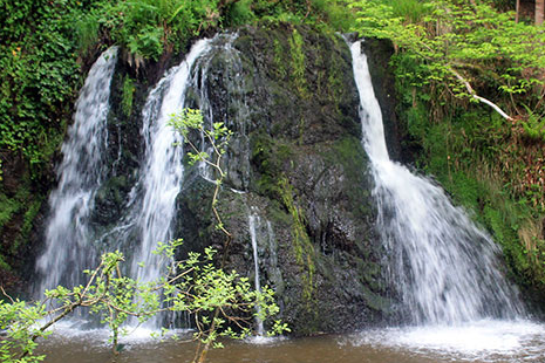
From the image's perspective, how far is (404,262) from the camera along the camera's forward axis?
737cm

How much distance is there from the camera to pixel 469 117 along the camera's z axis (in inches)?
352

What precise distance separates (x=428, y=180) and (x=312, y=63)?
9.34 feet

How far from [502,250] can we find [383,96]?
3500 millimetres

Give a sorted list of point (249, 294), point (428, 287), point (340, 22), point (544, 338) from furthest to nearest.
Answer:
1. point (340, 22)
2. point (428, 287)
3. point (544, 338)
4. point (249, 294)

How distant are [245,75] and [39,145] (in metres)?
3.53

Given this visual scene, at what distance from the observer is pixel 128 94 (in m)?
8.34

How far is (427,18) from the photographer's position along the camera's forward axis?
28.4 ft

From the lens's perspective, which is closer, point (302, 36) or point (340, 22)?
point (302, 36)

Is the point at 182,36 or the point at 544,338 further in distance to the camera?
the point at 182,36

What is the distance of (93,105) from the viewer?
8.50 metres

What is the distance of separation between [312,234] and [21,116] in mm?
5025

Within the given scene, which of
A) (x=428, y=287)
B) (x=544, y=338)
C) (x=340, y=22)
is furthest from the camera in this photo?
(x=340, y=22)

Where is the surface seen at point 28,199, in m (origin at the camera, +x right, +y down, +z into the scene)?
(-3.87, 0.29, 8.49)

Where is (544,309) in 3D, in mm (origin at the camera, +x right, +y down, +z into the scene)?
(4036, 1908, 7177)

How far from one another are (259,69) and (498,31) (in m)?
4.03

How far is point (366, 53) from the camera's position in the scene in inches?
381

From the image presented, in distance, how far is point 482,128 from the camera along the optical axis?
343 inches

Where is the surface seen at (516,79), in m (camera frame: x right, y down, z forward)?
(4.37, -1.84, 8.74)

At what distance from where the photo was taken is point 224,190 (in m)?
7.03

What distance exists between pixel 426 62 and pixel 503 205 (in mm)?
3099

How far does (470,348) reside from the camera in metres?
5.46

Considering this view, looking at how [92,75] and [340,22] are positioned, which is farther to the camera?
[340,22]
